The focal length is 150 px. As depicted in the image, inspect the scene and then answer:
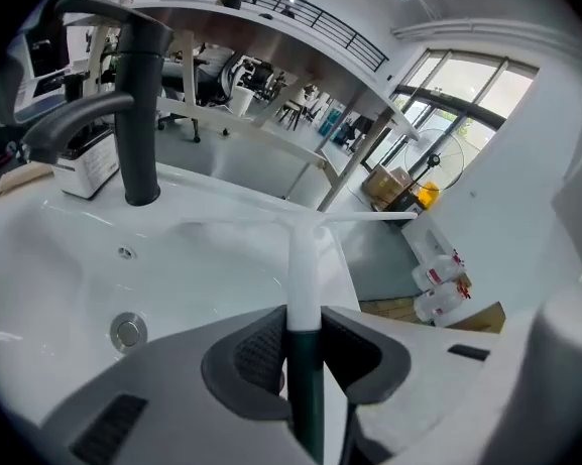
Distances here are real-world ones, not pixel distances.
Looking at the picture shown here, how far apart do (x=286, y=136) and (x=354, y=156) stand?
2.13 meters

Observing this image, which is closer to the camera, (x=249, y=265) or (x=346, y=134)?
(x=249, y=265)

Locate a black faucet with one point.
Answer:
(137, 110)

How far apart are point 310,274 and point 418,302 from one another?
1782 mm

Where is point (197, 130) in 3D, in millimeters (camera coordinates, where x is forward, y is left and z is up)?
(1006, 772, 827)

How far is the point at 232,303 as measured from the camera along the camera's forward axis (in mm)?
144

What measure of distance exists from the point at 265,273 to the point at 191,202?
127 mm

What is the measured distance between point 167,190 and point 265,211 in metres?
0.13

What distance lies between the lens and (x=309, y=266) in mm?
102

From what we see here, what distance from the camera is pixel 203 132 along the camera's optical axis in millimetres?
1194

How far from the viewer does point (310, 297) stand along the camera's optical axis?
0.305 feet

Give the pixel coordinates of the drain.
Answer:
(129, 331)

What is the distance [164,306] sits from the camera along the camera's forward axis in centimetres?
11.7

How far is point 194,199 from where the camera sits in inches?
6.84

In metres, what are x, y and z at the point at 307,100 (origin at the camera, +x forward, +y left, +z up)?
(2.224, -0.258, 2.380)

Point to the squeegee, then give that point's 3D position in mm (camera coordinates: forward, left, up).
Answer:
[304, 276], at (98, -9, -30)

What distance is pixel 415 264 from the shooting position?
1.63 metres

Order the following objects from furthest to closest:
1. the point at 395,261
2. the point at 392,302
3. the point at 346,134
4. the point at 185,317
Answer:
the point at 346,134
the point at 395,261
the point at 392,302
the point at 185,317

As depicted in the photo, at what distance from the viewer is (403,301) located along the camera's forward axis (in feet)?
3.81

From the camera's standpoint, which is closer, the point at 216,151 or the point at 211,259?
the point at 211,259
